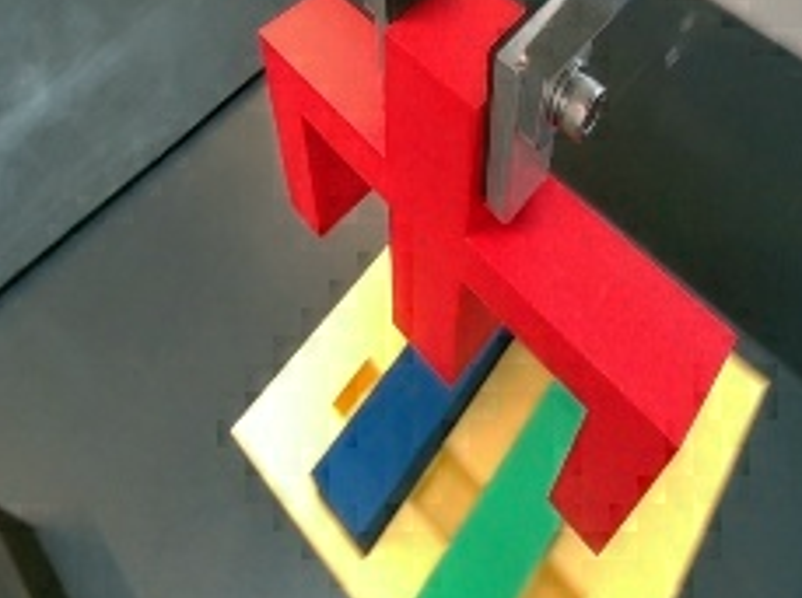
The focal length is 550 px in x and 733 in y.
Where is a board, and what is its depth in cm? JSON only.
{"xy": [677, 508], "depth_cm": 29.9}
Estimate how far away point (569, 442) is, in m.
0.289
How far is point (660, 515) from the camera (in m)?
0.298
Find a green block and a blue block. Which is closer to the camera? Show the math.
Green block: pixel (502, 543), depth ≈ 26.8 cm
Blue block: pixel (415, 410), depth ≈ 29.8 cm
Comparison: 26.8 < 29.8
Closer: green block
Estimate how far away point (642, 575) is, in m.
0.285
